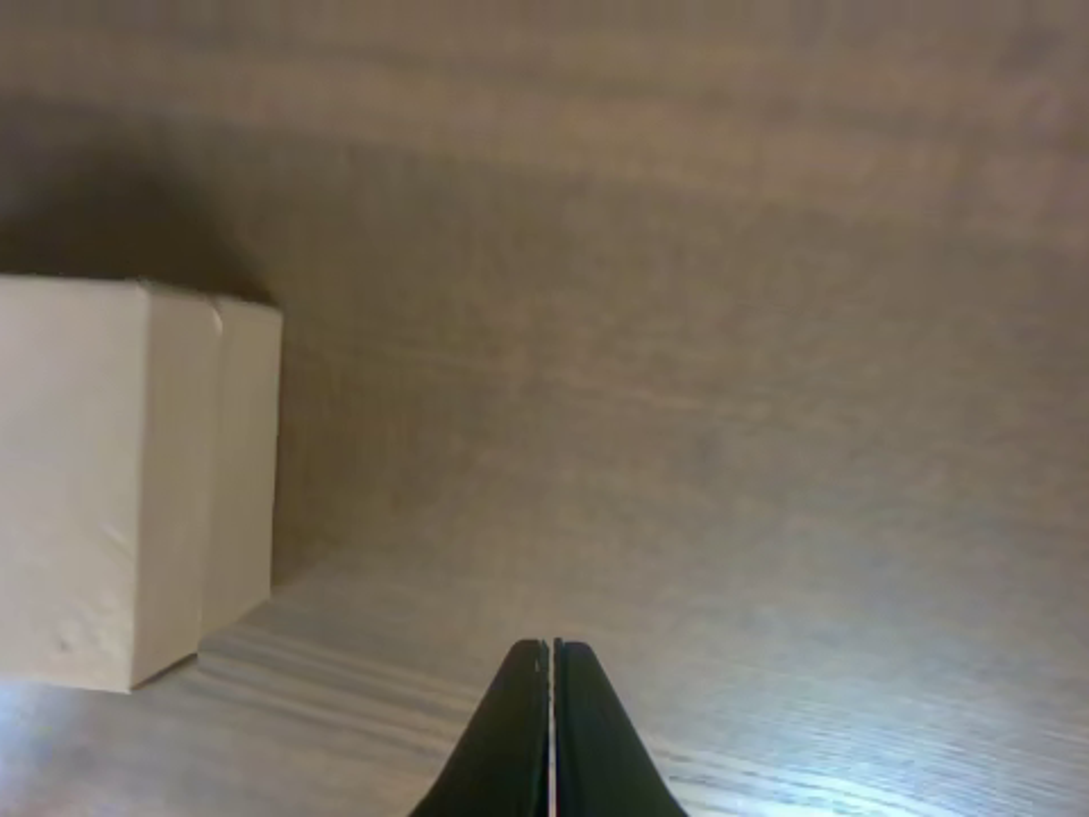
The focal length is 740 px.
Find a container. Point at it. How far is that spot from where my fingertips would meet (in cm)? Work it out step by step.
Where the fingertips would meet: pixel (552, 676), depth ≈ 9.5 cm
Container: pixel (19, 475), depth ≈ 25.0 cm
Ahead = object depth − fingertip depth = 25.0 − 9.5 = 15.5 cm
Right of the fingertips ≈ -18.3 cm
Down from the fingertips ≈ -1.1 cm
Distance = √(ahead² + right² + down²) = √(15.5² + (-18.3)² + (-1.1)²) = 24.0 cm
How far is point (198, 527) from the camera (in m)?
0.28
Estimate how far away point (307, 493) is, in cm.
34.5
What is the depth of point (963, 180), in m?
0.32
